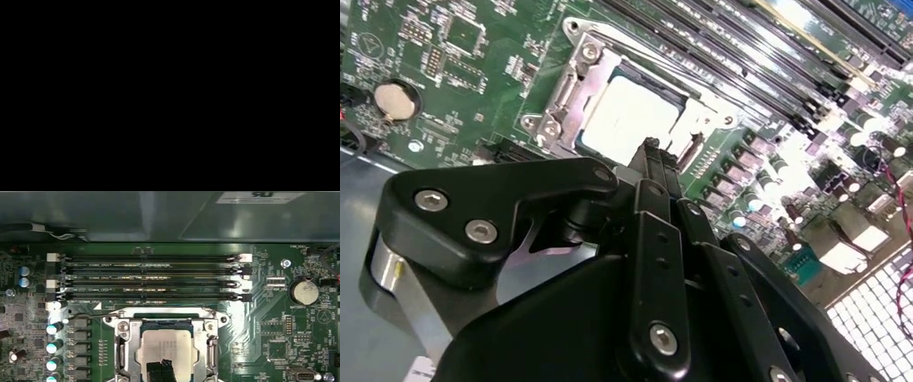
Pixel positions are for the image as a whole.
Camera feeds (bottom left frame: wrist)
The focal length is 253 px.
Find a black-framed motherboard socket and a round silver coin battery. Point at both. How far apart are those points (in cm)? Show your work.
Black-framed motherboard socket: pixel (121, 355), depth ≈ 20.2 cm
Round silver coin battery: pixel (303, 290), depth ≈ 20.2 cm
Offset in the image plane ≈ 15.6 cm
Depth offset = 20.2 - 20.2 = 0.0 cm
Straight-line distance = √(offset in the image plane² + depth offset²) = √(15.6² + 0.0²) = 15.6 cm
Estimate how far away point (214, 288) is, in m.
0.206
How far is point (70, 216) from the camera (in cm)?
14.3
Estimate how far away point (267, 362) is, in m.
0.207
